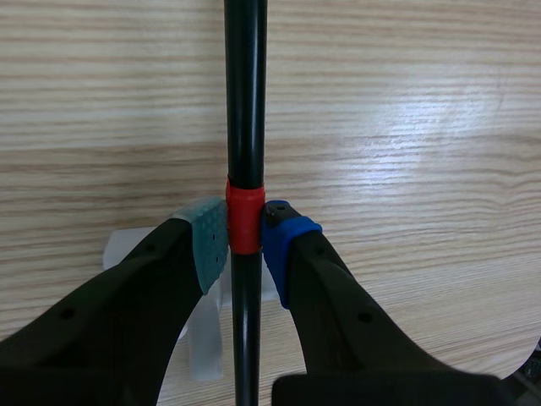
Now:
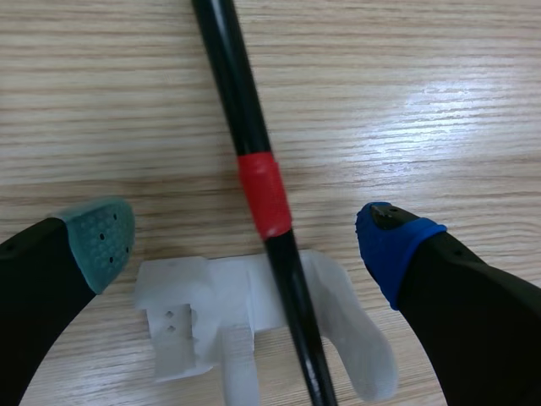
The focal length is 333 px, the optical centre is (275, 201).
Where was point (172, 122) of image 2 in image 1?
[141, 92]
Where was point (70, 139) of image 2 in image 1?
[42, 106]
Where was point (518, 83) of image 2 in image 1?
[466, 64]
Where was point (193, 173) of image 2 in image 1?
[163, 143]
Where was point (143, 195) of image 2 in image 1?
[114, 164]
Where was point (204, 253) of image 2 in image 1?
hidden
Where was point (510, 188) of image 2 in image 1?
[467, 165]
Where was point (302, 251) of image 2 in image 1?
hidden
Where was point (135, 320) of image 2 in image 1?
hidden
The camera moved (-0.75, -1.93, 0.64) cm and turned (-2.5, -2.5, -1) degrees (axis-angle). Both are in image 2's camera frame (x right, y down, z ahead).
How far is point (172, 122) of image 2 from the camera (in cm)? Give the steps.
Match in image 1: (141, 92)
Lens distortion: small
With the camera's turn undone = (141, 92) rotated by (2.5, 2.5, 1) degrees = (158, 75)
Shift in y = 75 - 122 = -47 px
Pixels from centre = 75 - 201 = -126 px
Depth = (focal length * move down - pixels from centre * move ahead) / shift = (333 * (-1.93) - (-126) * 0.64) / (-47) = (-642.69 - (-80.64)) / (-47) = -562.05 / (-47) = 12.0 cm
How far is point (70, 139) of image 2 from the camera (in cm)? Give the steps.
Match in image 1: (42, 106)
Lens distortion: small
With the camera's turn undone = (42, 106) rotated by (2.5, 2.5, 1) degrees = (62, 89)
Shift in y = 89 - 139 = -50 px
Pixels from centre = 89 - 201 = -112 px
Depth = (focal length * move down - pixels from centre * move ahead) / shift = (333 * (-1.93) - (-112) * 0.64) / (-50) = (-642.69 - (-71.68)) / (-50) = -571.01 / (-50) = 11.4 cm
